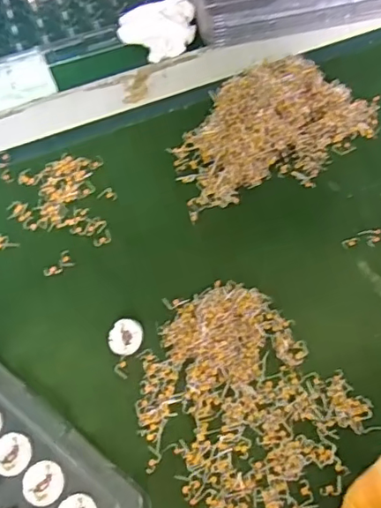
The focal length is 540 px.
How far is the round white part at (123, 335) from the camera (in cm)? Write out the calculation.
Endpoints: (125, 318), (125, 357)
True span ≈ 2.7 cm
Apparent span = 357 - 318 = 39 px
Depth = focal length · true span / apparent span = 540 · 2.7 / 39 = 37.4 cm
